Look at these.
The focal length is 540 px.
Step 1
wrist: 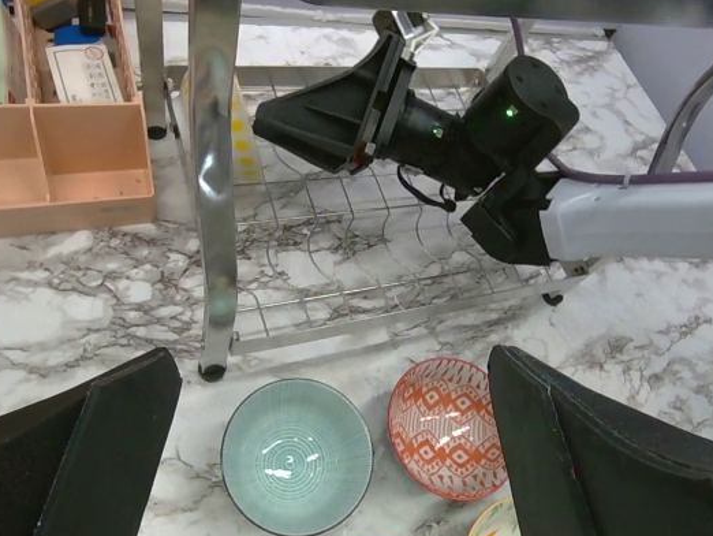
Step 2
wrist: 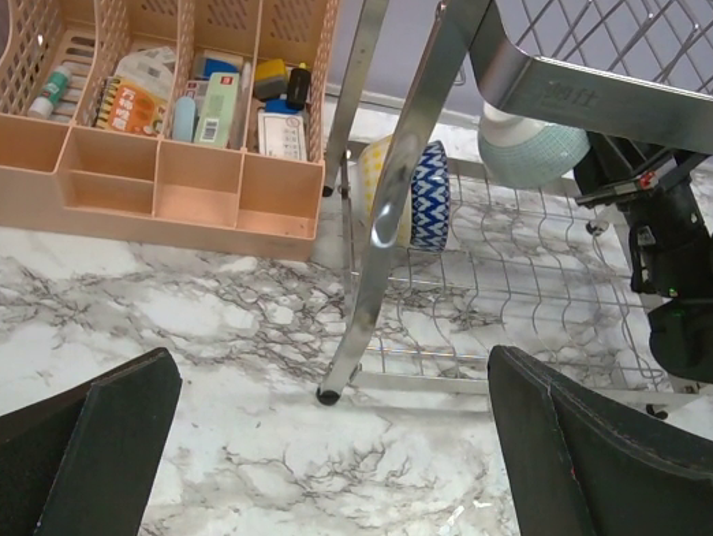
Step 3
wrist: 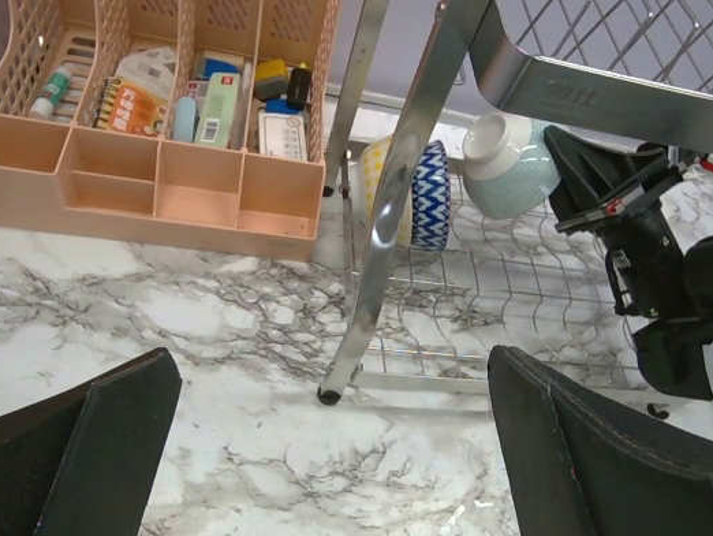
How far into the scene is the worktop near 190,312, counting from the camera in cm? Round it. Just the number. 53
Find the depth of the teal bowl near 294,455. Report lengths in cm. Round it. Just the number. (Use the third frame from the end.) 43
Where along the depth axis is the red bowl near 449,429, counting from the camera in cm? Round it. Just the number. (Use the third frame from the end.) 48
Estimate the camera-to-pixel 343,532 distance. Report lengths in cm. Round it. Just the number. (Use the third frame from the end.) 42
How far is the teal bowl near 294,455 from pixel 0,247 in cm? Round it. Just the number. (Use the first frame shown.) 31
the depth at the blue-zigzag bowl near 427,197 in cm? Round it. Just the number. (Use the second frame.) 52
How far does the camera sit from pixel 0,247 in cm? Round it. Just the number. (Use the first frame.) 45
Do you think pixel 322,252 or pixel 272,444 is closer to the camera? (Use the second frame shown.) pixel 272,444
